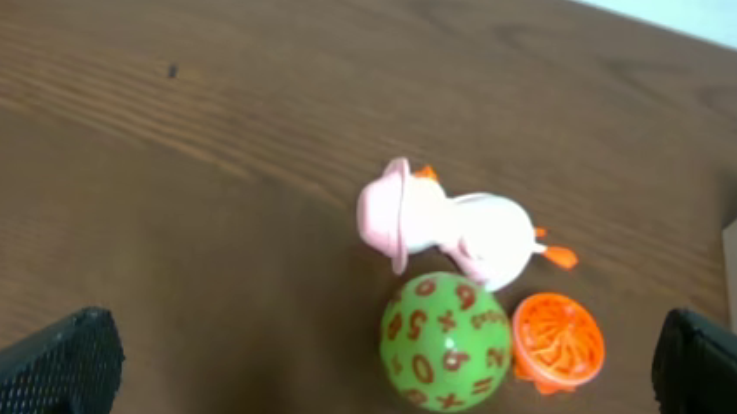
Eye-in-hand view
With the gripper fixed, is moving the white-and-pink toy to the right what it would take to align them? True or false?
false

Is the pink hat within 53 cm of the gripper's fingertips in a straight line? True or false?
true

